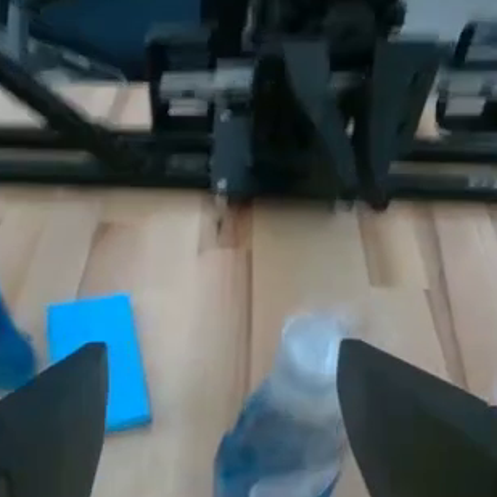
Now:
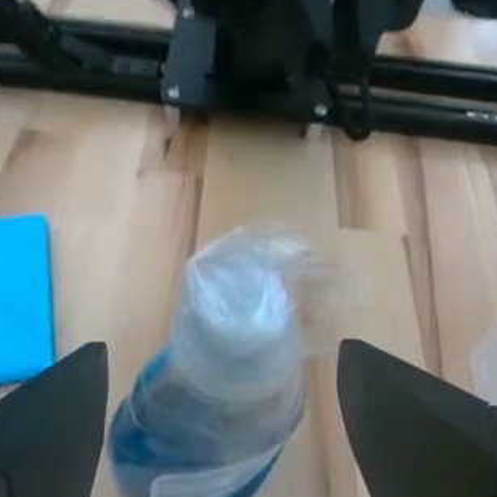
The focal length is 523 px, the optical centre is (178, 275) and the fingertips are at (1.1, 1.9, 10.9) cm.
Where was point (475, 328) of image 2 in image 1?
[495, 363]
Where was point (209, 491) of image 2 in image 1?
out of view
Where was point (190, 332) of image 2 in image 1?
[282, 377]
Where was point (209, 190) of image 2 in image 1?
[259, 261]
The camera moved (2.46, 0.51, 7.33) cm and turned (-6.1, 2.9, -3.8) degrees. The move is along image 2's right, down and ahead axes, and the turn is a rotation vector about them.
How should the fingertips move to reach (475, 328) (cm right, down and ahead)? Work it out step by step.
Same point in image 1: (495, 363)
Lens distortion: small
Without the rotation = (495, 363) rotated by (6.1, -2.9, 3.8) degrees = (451, 324)
Parallax in x = 451 - 475 = -24 px
Pixels from centre = 451 - 178 = 273 px
Depth = (focal length · move right - pixels from centre · move ahead) / parallax = (523 · 2.46 - 273 · 7.33) / (-24) = (1286.58 - 2001.09) / (-24) = -714.51 / (-24) = 29.8 cm
Right of the camera ≈ 17.1 cm
Down from the camera ≈ 3.1 cm
From the fingertips = (right, down, depth) - fingertips = (17.1, 3.1, 29.8) - (1.1, 1.9, 10.9) = (16.0, 1.2, 18.9) cm
Would closing now pinch that exact spot? no
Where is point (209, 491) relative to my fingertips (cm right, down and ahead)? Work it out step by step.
Same point in image 1: out of view, so can't triangulate
Depth ≈ 18.9 cm
Right of the camera = (x - centre x) · depth / focal length = (209 - 178) · 18.9 / 523 = 1.1 cm
Down from the camera = (y - centre y) · depth / focal length = (491 - 275) · 18.9 / 523 = 7.8 cm
From the fingertips = (right, down, depth) - fingertips = (1.1, 7.8, 18.9) - (1.1, 1.9, 10.9) = (0.0, 5.9, 8.0) cm
Would closing now pinch that exact spot? no
